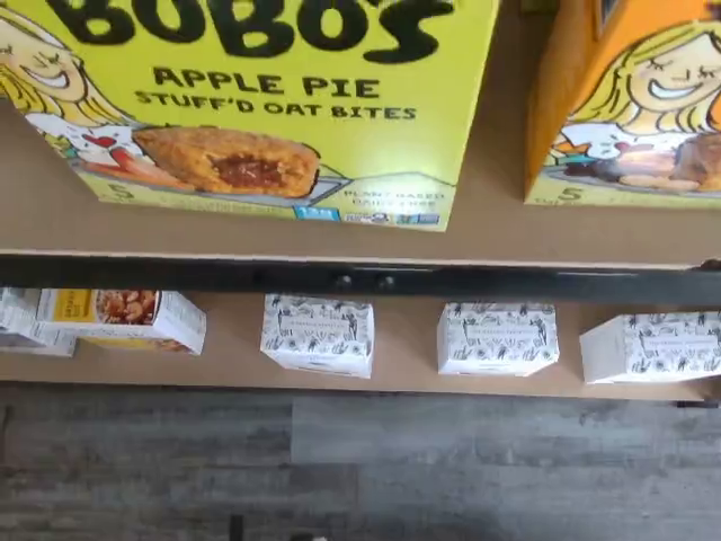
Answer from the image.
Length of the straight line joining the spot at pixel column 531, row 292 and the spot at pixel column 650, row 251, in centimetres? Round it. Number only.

6

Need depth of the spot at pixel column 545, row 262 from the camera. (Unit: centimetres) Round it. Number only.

29

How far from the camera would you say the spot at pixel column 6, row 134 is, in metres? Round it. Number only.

0.31

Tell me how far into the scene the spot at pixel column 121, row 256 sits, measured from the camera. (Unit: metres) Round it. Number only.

0.30

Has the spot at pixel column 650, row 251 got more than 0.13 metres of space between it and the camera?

Yes

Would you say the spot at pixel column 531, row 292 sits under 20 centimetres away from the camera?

No

